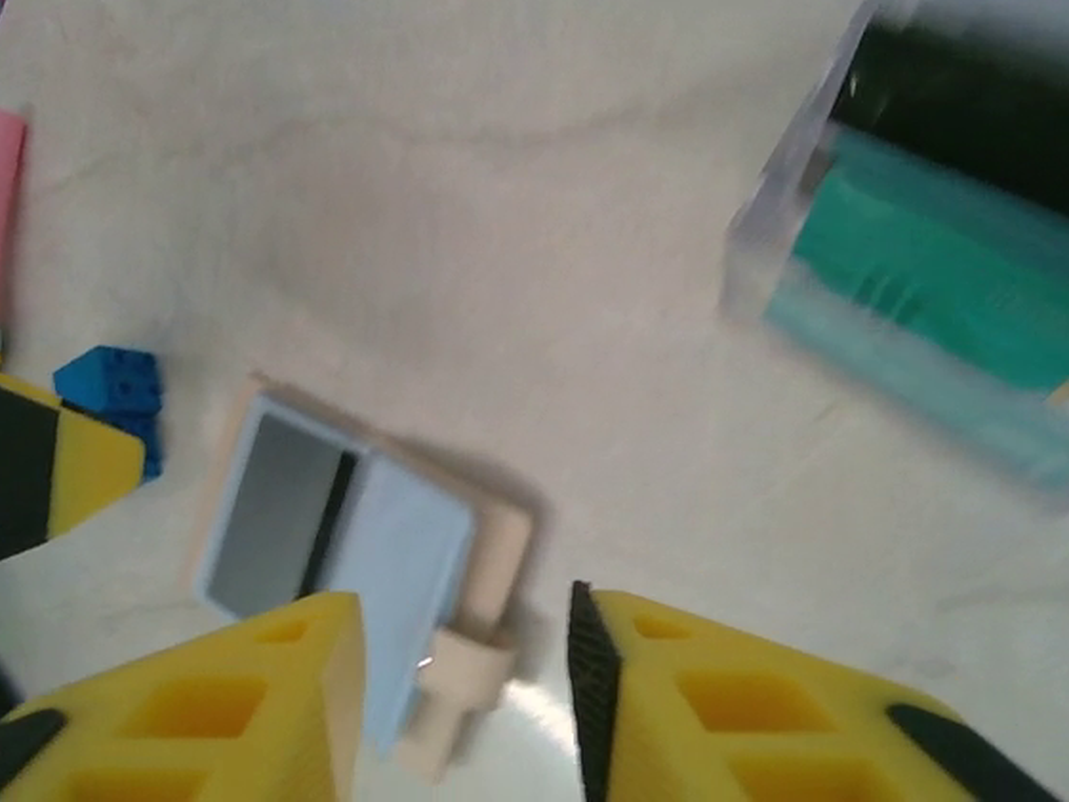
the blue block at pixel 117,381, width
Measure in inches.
1.3 inches
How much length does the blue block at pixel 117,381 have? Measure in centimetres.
5.1 centimetres
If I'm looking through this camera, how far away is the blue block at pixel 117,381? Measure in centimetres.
35.5 centimetres
